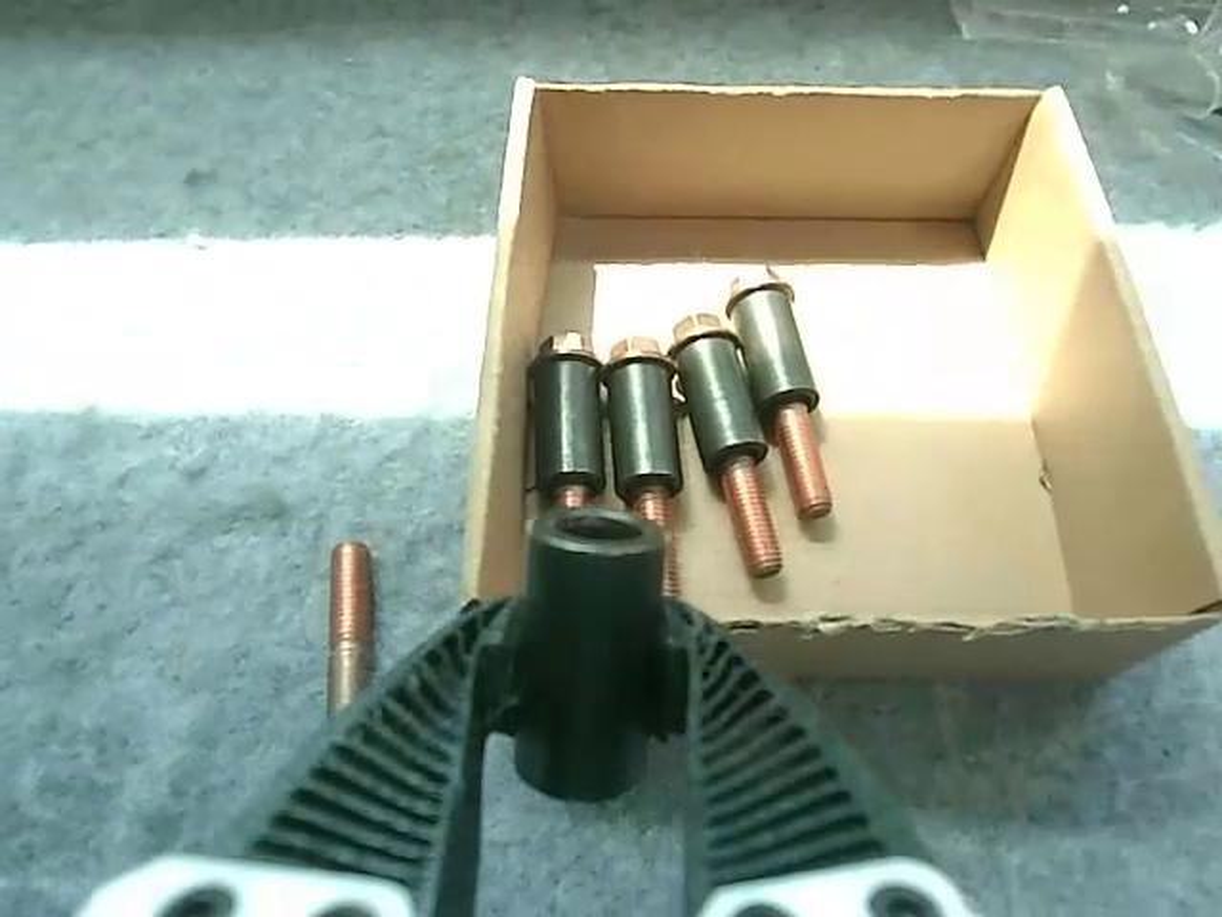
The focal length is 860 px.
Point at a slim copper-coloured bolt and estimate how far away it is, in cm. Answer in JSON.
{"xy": [739, 482], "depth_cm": 22.2}
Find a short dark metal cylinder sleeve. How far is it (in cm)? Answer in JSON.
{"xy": [592, 619], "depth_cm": 11.4}
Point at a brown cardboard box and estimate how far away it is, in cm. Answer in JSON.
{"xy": [1024, 526], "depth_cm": 22.7}
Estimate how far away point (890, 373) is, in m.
0.252
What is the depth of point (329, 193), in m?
0.286
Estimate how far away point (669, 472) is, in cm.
21.7
